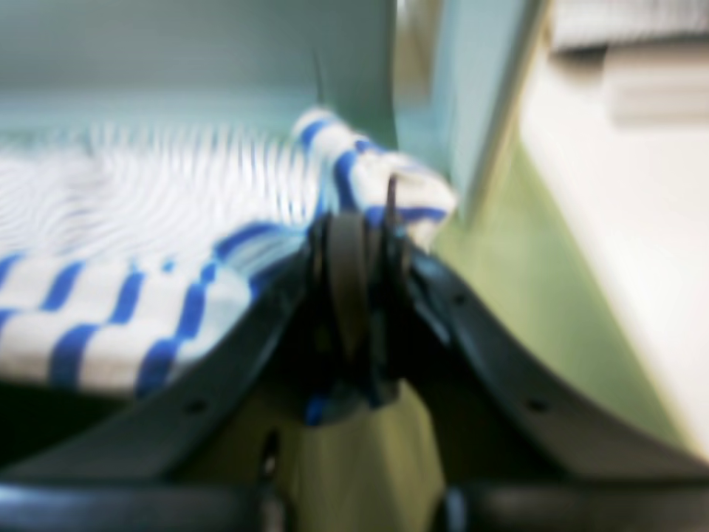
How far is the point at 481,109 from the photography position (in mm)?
379

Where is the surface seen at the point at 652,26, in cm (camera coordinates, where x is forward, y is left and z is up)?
(83.0, -63.6, 51.2)

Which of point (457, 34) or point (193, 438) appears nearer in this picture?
point (193, 438)

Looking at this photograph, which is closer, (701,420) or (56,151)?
(701,420)

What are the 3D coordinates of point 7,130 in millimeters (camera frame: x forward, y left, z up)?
(564, 472, 184)

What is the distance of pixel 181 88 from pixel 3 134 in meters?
0.237

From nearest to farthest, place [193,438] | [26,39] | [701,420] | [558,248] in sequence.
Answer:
[193,438] < [701,420] < [558,248] < [26,39]

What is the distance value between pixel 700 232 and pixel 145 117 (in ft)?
2.386

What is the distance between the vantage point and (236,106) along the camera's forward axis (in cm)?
59.1

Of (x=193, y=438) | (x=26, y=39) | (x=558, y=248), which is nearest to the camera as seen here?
(x=193, y=438)

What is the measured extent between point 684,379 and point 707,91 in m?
0.606

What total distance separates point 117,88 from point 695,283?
0.768 m

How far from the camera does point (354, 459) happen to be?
0.295m

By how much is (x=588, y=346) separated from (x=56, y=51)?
2.434ft

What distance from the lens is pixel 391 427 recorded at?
30.9 cm

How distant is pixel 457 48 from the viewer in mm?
454

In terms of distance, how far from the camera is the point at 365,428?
309mm

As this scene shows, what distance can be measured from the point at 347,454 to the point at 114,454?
274mm

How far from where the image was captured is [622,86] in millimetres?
668

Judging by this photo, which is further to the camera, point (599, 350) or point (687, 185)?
point (687, 185)

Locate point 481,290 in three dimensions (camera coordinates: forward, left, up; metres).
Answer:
(0.394, -0.125, -0.024)

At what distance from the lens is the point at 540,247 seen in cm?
42.6

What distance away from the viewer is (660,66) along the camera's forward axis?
71.0cm
